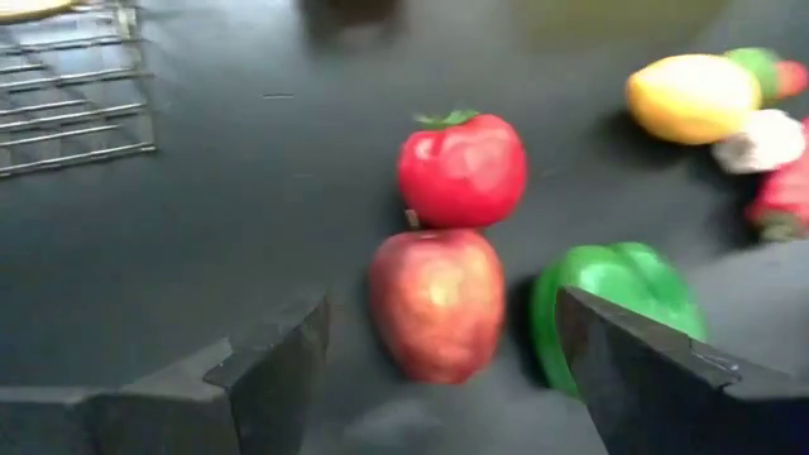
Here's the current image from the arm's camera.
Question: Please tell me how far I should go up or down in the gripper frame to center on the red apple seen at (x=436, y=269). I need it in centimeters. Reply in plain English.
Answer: For the arm to point straight at the red apple seen at (x=436, y=269), its up/down shift in the gripper's frame is 2cm down.

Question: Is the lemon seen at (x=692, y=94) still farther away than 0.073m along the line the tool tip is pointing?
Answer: yes

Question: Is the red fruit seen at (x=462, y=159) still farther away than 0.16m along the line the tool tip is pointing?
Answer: no

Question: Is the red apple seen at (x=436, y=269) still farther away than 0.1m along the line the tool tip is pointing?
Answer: no

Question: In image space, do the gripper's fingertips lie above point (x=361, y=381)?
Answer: Yes.

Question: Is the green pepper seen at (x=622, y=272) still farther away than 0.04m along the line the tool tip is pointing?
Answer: yes

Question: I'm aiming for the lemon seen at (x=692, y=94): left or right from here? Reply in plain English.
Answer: Horizontally, the lemon seen at (x=692, y=94) is offset from the gripper to the right.

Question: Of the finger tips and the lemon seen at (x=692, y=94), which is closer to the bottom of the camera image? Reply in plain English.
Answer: The finger tips are closer to the bottom edge than the lemon seen at (x=692, y=94).

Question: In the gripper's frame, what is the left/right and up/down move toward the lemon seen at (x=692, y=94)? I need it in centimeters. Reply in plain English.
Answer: In the gripper's own frame, pointing the fingers straight at the lemon seen at (x=692, y=94) calls for a shift of 17cm to the right and 5cm up.

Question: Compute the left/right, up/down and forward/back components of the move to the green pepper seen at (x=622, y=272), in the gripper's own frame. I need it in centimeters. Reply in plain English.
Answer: In the end effector's own frame, reaching the green pepper seen at (x=622, y=272) takes a move of 9cm to the right, 3cm down and 8cm forward.

